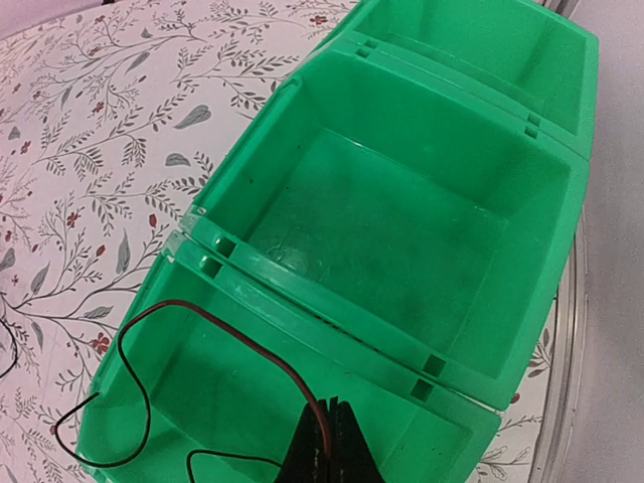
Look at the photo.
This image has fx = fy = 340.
Query: Looking at this photo, what's the depth of point (528, 86)?
Result: 220 millimeters.
Query: Between point (410, 428) and point (192, 72), what's the distance?
Result: 311 millimeters.
Query: Out of point (192, 72) and point (74, 48), which is closer in?
Result: Point (192, 72).
Query: Of point (116, 280) and point (549, 348), which is a longer way from the camera?
Result: Point (116, 280).
